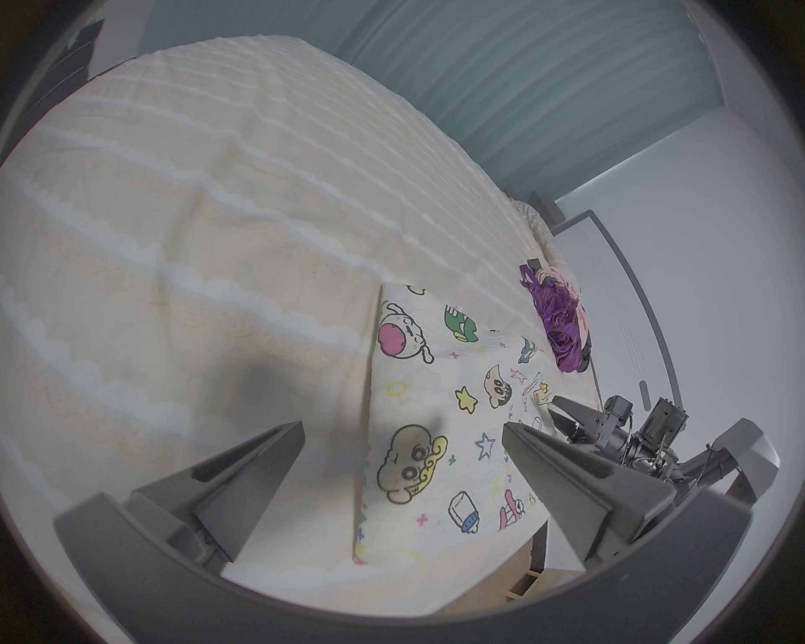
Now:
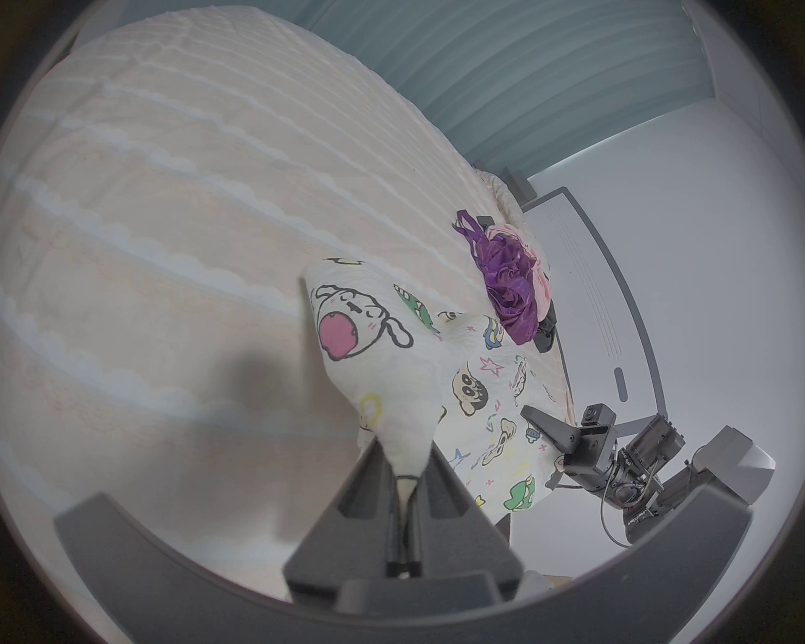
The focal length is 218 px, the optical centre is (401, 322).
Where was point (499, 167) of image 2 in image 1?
[528, 191]
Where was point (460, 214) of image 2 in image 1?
[523, 269]
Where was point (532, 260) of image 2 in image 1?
[576, 301]
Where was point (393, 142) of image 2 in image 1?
[473, 210]
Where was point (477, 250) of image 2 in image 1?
[536, 299]
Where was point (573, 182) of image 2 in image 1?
[598, 205]
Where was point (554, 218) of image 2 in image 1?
[582, 242]
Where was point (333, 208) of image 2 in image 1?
[481, 303]
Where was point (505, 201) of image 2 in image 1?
[541, 231]
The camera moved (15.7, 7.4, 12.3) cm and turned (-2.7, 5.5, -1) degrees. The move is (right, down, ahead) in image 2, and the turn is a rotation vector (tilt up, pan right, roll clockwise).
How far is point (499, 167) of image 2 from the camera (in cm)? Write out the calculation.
In image 1: (528, 191)
Lens distortion: too large to triangulate
Depth by eye: about 136.8 cm
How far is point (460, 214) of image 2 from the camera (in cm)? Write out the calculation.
In image 1: (523, 269)
Lens distortion: too large to triangulate
Depth by eye: about 46.3 cm
